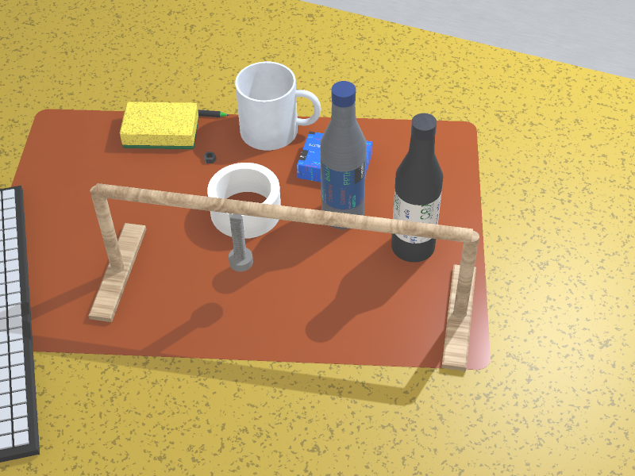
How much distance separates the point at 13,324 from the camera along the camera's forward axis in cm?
129.9

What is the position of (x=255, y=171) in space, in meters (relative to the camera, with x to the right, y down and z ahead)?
(-0.087, -0.093, 1.428)

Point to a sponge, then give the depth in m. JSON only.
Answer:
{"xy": [159, 125], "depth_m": 1.508}

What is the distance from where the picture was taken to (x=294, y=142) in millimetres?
1527

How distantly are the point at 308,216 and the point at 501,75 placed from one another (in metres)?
0.562

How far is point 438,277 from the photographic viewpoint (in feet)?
4.460

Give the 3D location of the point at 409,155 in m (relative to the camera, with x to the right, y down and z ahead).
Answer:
(0.113, -0.101, 1.257)

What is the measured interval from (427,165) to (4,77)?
759mm

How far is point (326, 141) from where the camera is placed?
4.302ft

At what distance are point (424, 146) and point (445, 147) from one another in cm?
29.4

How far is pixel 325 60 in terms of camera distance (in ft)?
5.405

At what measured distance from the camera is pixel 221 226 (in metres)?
1.404

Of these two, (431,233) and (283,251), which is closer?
(431,233)

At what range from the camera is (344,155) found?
130.7cm

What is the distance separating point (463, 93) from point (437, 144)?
4.88 inches

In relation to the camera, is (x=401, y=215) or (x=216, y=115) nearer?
(x=401, y=215)

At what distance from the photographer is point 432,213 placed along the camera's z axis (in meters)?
1.311

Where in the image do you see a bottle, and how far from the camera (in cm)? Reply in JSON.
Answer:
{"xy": [417, 190], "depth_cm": 126.9}

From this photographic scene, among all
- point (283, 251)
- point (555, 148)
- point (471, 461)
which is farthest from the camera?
point (555, 148)
